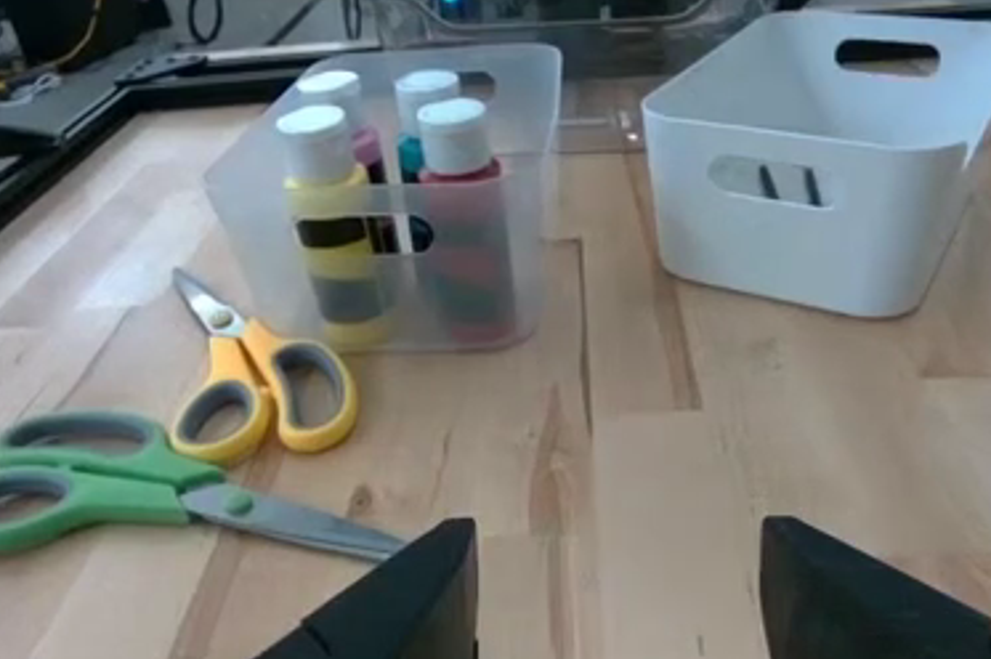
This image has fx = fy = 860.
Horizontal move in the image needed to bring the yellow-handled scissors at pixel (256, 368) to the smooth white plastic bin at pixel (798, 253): right.
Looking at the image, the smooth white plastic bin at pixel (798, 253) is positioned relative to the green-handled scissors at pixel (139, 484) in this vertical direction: up.
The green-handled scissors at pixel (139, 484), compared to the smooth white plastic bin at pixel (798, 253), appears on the left side in the image.
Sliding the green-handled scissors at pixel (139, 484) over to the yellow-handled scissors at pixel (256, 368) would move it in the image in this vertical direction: up.
